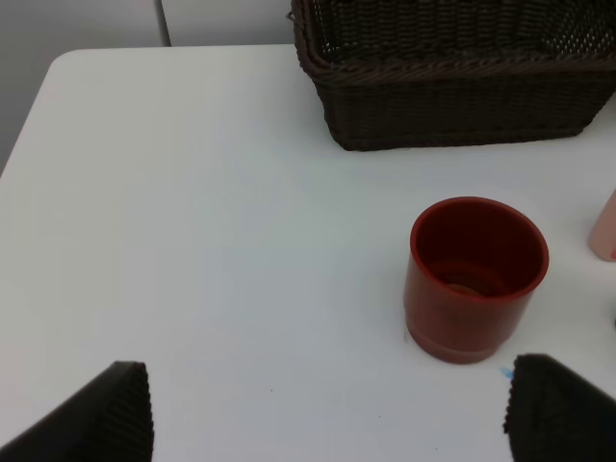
**Find the distance between the counter at pixel (193, 242) and the camera.**
48.4 centimetres

**What depth does the camera see the surface at (541, 391) at?**
10.7 centimetres

**In the actual world, the counter at pixel (193, 242) is how far from the red cup at pixel (476, 274)?**
22.8 centimetres

**Give me the depth of the red cup at pixel (476, 274).**
44.2 centimetres

**What distance is the surface at (133, 187) from the camera at?**
52.2 centimetres

**Taking depth into account, what's the distance between the surface at (22, 229) and the surface at (17, 419)?**
16.8 centimetres

**For the surface at (381, 60) and the surface at (230, 238), which is farther from the camera?**
the surface at (381, 60)

**the surface at (17, 419) vs the surface at (500, 182), which is further away**
the surface at (500, 182)

